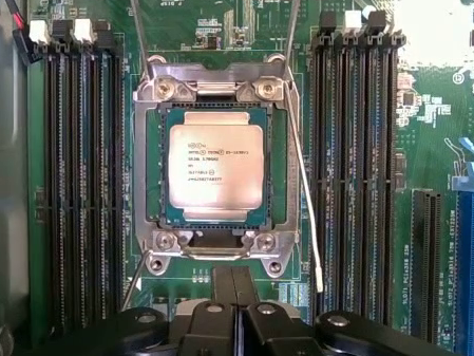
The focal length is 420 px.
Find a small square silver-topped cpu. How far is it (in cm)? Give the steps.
Location: (216, 158)
Endpoints: (216, 112), (216, 220)
Size in pixels = 220 − 112 = 108 px
True size ≈ 4.9 cm
Depth = focal length × true size ÷ size in pixels = 420 × 4.9 ÷ 108 = 19.1 cm
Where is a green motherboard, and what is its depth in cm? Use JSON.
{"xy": [447, 127], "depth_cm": 19.0}
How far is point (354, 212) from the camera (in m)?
0.191
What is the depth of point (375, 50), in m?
0.185
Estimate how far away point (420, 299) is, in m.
0.190
